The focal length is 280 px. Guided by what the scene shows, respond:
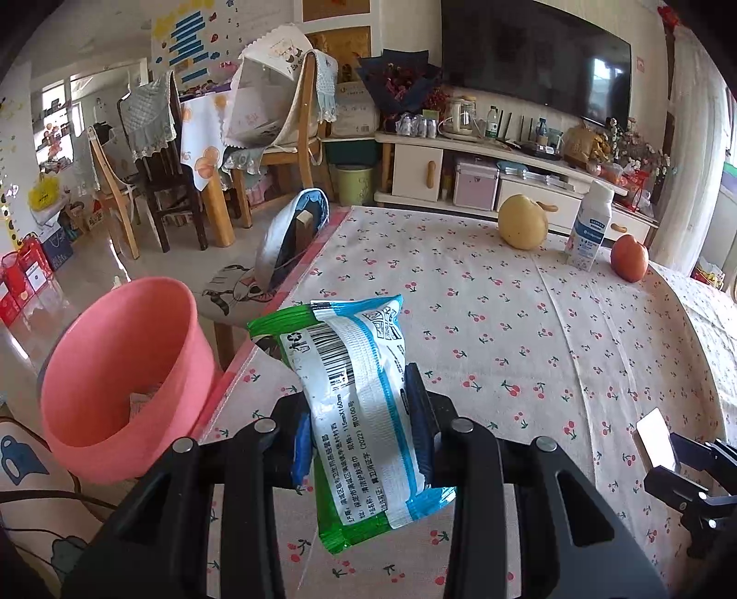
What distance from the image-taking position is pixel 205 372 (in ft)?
0.669

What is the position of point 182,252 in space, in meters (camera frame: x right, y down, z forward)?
(-1.006, -0.269, 1.314)

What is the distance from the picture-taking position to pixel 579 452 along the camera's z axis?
0.148 m

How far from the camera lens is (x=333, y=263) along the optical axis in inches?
13.46

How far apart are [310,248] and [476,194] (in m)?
1.172

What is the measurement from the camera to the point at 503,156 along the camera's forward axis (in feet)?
3.738

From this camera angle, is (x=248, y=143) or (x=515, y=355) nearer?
(x=515, y=355)

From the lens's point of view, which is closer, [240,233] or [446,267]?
[446,267]

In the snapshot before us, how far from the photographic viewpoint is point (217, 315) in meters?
0.551

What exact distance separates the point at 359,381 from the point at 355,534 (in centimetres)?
6.5

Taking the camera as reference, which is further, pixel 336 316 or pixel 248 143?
pixel 248 143

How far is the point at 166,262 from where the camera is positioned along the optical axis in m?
1.247

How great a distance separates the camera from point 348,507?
3.27 inches

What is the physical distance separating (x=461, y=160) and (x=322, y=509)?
145.0 cm

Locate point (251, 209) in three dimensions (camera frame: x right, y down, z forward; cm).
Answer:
(-68.6, -55.8, 156.6)

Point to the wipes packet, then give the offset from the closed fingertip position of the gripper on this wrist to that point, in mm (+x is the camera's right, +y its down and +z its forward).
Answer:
(364, 406), offset (0, 2, -37)

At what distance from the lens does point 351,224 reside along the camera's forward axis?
0.426 m

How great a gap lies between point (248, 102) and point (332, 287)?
1249 mm
